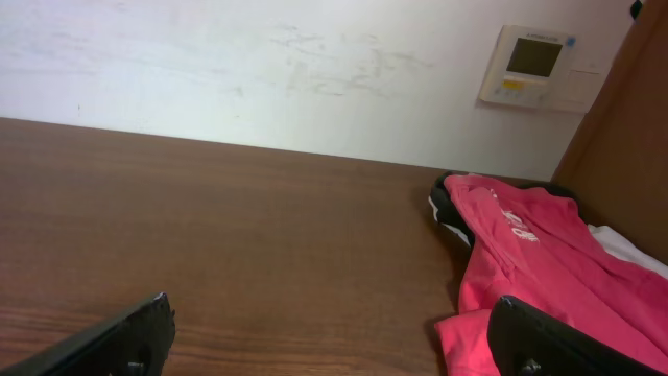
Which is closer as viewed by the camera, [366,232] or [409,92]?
[366,232]

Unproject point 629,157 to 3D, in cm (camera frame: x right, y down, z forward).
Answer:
(50.1, -4.9, 56.2)

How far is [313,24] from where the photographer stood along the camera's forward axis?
21.38 inches

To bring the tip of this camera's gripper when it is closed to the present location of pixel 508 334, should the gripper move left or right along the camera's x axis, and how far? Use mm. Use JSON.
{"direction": "right", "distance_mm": 45}

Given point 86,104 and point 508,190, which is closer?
point 508,190

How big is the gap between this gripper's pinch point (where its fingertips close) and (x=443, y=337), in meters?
0.240

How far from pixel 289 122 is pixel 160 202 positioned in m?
0.271

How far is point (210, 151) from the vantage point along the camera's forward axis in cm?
58.7

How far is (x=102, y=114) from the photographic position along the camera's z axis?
591mm

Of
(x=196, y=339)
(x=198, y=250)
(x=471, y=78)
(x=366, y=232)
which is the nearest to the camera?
(x=196, y=339)

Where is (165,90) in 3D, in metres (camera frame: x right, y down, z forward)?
(-0.284, -0.165, 0.579)

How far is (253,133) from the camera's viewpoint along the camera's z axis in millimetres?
625

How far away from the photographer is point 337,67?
57.8 cm

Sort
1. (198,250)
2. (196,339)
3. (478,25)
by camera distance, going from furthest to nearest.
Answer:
(478,25) → (198,250) → (196,339)

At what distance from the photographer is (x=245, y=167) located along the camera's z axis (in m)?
0.555

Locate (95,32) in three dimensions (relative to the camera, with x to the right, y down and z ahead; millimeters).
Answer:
(-371, -242, 528)

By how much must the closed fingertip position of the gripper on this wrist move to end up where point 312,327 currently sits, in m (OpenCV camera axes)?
(-0.016, 0.087, 0.198)

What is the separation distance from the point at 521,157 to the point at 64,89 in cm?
85.5

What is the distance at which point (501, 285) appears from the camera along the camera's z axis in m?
0.321

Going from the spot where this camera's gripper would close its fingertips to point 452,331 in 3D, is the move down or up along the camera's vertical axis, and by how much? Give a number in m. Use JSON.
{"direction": "down", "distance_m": 0.091}

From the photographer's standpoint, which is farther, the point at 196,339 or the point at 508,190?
the point at 508,190

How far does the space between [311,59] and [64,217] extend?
0.414 m

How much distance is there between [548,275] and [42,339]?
0.464m

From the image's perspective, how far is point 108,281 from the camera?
12.37 inches

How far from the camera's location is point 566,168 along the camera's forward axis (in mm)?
687

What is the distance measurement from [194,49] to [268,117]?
0.527 feet

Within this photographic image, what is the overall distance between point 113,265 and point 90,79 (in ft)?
1.287
